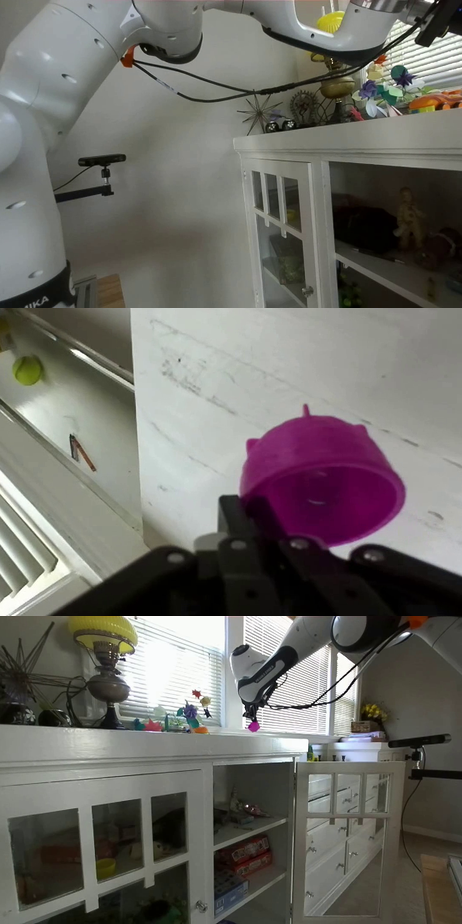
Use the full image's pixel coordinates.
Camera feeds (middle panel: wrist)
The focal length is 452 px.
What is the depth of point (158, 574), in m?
0.111
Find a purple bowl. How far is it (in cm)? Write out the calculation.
Pixel: (309, 443)
Opposite edges: (261, 519), (375, 443)
Apparent span = sqrt((375 - 261)^2 + (519 - 443)^2) = 137 px
Physical span ≈ 4.7 cm
Depth = focal length * physical span / apparent span = 452 * 4.7 / 137 = 15.5 cm
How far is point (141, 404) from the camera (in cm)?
36.6
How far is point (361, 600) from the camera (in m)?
0.095
